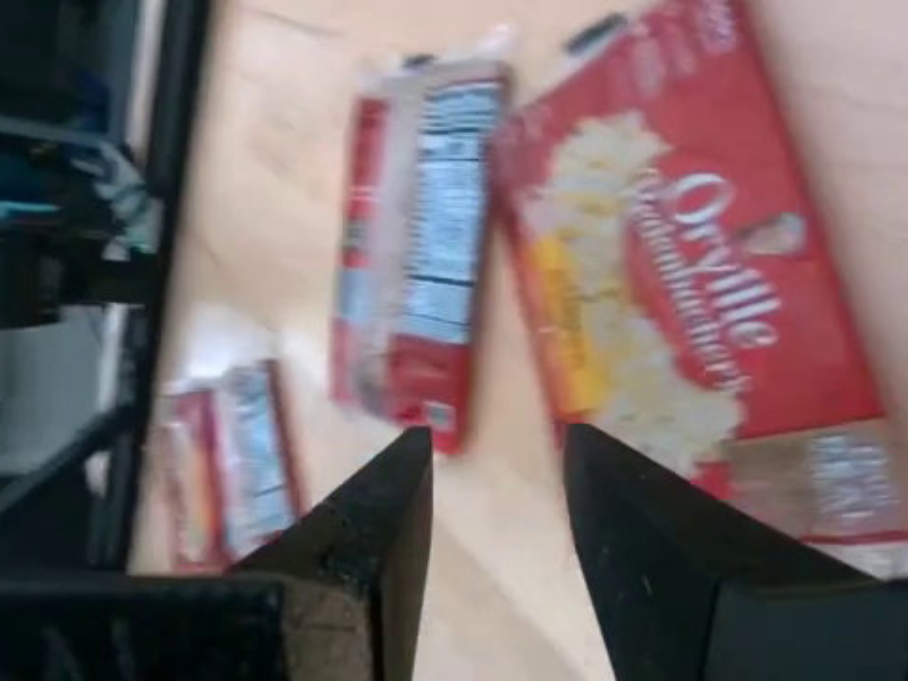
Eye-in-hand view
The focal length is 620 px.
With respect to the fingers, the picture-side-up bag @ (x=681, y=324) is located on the right.
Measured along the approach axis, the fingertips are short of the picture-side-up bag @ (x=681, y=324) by 7.2 cm.
